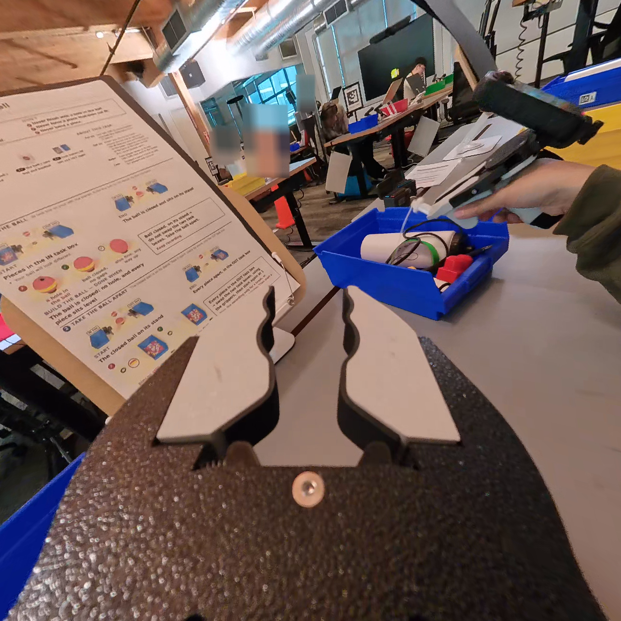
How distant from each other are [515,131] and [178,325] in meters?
1.448

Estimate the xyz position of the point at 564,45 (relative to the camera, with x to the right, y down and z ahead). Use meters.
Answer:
(4.762, -4.961, 4.877)

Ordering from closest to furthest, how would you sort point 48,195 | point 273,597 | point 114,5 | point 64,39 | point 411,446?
1. point 273,597
2. point 411,446
3. point 48,195
4. point 114,5
5. point 64,39

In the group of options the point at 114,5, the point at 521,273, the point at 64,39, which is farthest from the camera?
the point at 64,39

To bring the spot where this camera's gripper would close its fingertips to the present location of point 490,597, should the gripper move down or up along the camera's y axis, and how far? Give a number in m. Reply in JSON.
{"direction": "down", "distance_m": 0.052}

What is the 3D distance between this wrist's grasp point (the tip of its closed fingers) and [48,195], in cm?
38.3

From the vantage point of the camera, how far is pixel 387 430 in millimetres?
63

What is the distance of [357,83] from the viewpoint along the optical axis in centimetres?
364.9

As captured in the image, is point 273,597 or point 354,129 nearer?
point 273,597

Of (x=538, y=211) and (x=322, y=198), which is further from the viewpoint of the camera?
(x=322, y=198)

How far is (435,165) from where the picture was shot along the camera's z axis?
41.43 inches

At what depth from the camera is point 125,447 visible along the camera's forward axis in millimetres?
59

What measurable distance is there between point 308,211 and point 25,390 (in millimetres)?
3761

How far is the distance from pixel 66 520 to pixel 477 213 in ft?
1.456

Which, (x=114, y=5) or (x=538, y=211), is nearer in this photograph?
(x=538, y=211)

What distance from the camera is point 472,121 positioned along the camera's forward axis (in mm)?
3640

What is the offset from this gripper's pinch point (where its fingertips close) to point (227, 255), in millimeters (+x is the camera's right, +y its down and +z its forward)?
(-128, -76, 263)

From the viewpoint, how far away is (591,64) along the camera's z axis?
2050 millimetres

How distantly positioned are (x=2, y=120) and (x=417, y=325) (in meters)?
0.625

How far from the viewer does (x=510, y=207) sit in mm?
330

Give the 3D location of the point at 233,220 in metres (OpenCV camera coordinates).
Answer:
(-0.126, -0.147, 0.425)

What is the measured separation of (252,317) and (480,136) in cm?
154.5

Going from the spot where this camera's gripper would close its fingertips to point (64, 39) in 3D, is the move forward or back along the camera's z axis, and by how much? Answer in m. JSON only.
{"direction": "forward", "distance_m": 4.147}

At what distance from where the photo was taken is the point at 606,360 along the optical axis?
296mm

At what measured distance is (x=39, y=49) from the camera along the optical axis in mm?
4189

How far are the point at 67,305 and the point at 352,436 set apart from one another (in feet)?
1.188

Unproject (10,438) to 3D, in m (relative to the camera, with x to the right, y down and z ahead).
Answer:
(-2.058, 0.878, 1.789)
